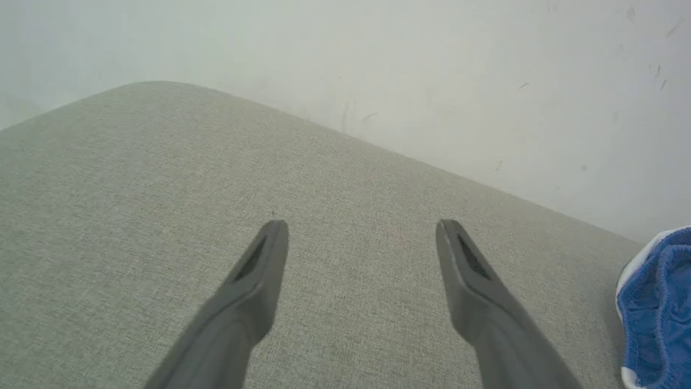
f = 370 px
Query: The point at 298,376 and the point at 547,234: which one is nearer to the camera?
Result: the point at 298,376
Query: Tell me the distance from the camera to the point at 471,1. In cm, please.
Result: 49.3 centimeters
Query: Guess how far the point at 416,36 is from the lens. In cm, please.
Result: 53.1 centimeters
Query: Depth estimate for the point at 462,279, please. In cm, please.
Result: 8.2 centimeters
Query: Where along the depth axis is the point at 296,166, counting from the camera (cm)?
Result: 36.9 centimeters
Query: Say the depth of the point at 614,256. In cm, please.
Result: 39.8 centimeters
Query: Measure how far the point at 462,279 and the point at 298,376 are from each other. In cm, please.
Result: 14.5 centimeters
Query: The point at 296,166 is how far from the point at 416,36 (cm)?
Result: 30.2 centimeters
